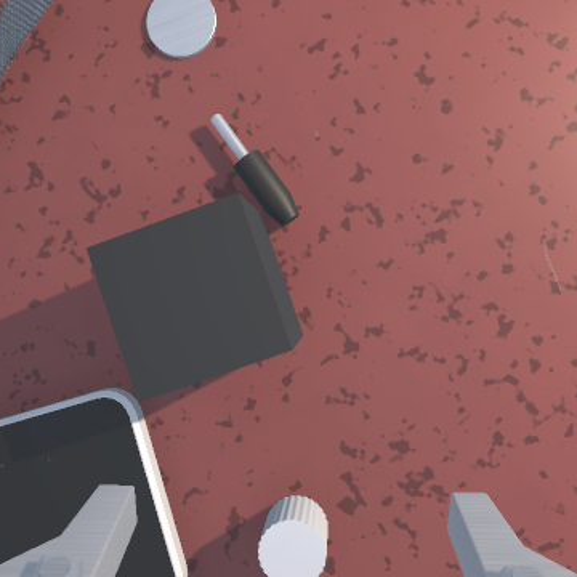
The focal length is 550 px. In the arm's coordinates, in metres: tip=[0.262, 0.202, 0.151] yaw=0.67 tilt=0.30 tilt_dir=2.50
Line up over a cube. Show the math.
Cube: at (196, 295)
Spot straight below the gripper: (310, 421)
Offset right in the image ≈ -0.028 m
Offset up in the image ≈ 0.043 m
Image right, in the arm's axes = (cos(yaw), sin(yaw)) = (cos(0.67), sin(0.67)) = (0.784, 0.621)
Image up, in the arm's axes = (-sin(yaw), cos(yaw)) = (-0.621, 0.784)
Move = offset right · image right + offset up · image up = -0.028 · (0.784, 0.621) + 0.043 · (-0.621, 0.784) = (-0.049, 0.016) m
Goal = tip + move = (0.262, 0.202) + (-0.049, 0.016) = (0.213, 0.218) m
Length of the move = √((-0.049)² + 0.016²) = 0.052 m
Lined up already (within 0.02 m)? 0.052 ≥ 0.02, so no
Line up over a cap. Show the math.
Cap: at (294, 539)
Spot straight below the gripper: (310, 421)
Offset right in the image ≈ -0.004 m
Offset up in the image ≈ -0.030 m
Image right, in the arm's axes = (cos(yaw), sin(yaw)) = (cos(0.67), sin(0.67)) = (0.784, 0.621)
Image up, in the arm's axes = (-sin(yaw), cos(yaw)) = (-0.621, 0.784)
Move = offset right · image right + offset up · image up = -0.004 · (0.784, 0.621) + (-0.030) · (-0.621, 0.784) = (0.015, -0.026) m
Goal = tip + move = (0.262, 0.202) + (0.015, -0.026) = (0.277, 0.176) m
Length of the move = √(0.015² + (-0.026)²) = 0.030 m
Lined up already (within 0.02 m)? 0.030 ≥ 0.02, so no
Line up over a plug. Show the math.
Plug: at (258, 177)
Spot straight below the gripper: (310, 421)
Offset right in the image ≈ -0.018 m
Offset up in the image ≈ 0.081 m
Image right, in the arm's axes = (cos(yaw), sin(yaw)) = (cos(0.67), sin(0.67)) = (0.784, 0.621)
Image up, in the arm's axes = (-sin(yaw), cos(yaw)) = (-0.621, 0.784)
Move = offset right · image right + offset up · image up = -0.018 · (0.784, 0.621) + 0.081 · (-0.621, 0.784) = (-0.064, 0.052) m
Goal = tip + move = (0.262, 0.202) + (-0.064, 0.052) = (0.198, 0.254) m
Length of the move = √((-0.064)² + 0.052²) = 0.082 m
Lined up already (within 0.02 m)? 0.082 ≥ 0.02, so no
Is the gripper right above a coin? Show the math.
Coin: at (181, 26)
Spot straight below the gripper: (310, 421)
Offset right in the image ≈ -0.047 m
Offset up in the image ≈ 0.133 m
Image right, in the arm's axes = (cos(yaw), sin(yaw)) = (cos(0.67), sin(0.67)) = (0.784, 0.621)
Image up, in the arm's axes = (-sin(yaw), cos(yaw)) = (-0.621, 0.784)
Move = offset right · image right + offset up · image up = -0.047 · (0.784, 0.621) + 0.133 · (-0.621, 0.784) = (-0.119, 0.075) m
Goal = tip + move = (0.262, 0.202) + (-0.119, 0.075) = (0.143, 0.277) m
Length of the move = √((-0.119)² + 0.075²) = 0.141 m
Lined up (within 0.02 m)? 0.141 ≥ 0.02, so no
